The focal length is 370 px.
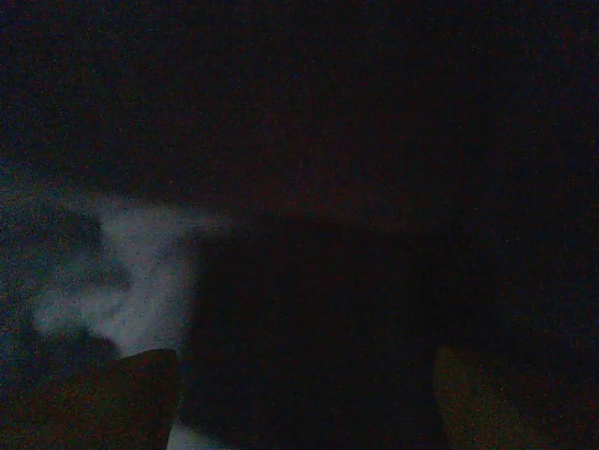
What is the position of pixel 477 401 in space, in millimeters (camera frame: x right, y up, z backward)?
(35, -35, -73)

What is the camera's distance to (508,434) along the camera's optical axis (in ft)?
0.205

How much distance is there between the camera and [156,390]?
8.1 centimetres

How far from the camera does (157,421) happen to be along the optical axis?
8.2 cm

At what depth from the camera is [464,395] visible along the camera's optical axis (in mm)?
78

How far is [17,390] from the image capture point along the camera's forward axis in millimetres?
152

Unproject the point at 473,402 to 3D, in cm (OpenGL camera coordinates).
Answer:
(3.5, -3.7, -7.4)

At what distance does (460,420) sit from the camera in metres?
0.081

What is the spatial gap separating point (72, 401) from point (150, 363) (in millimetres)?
16

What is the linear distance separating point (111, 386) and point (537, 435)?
0.076 meters

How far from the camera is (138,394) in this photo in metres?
0.073

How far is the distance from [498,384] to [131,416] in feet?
0.233

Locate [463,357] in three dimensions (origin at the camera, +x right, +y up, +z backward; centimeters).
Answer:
(3.7, -3.0, -8.2)

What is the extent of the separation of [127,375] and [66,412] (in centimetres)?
1.2

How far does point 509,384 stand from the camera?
70 millimetres

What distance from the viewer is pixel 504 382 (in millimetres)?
71
